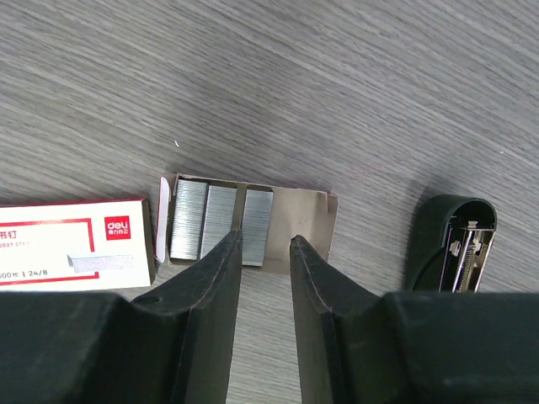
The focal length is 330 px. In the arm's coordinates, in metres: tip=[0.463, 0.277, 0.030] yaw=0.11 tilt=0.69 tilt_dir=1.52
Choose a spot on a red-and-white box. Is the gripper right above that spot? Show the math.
Red-and-white box: at (85, 244)
Spot straight below the gripper: (264, 241)
Gap right in the picture: about -0.075 m
Gap up in the picture: about 0.002 m
Picture right, in the arm's axes = (cos(yaw), sin(yaw)) = (cos(0.11), sin(0.11)) = (0.994, 0.110)
Picture up, in the arm's axes = (-sin(yaw), cos(yaw)) = (-0.110, 0.994)
Move = gap right * picture right + gap up * picture up = -0.075 * (0.994, 0.110) + 0.002 * (-0.110, 0.994) = (-0.075, -0.006) m
New position = tip + move = (0.463, 0.277) + (-0.075, -0.006) = (0.388, 0.271) m
Length of the move = sqrt((-0.075)^2 + (-0.006)^2) = 0.075 m
Lined up (within 0.02 m)? 0.075 >= 0.02, so no
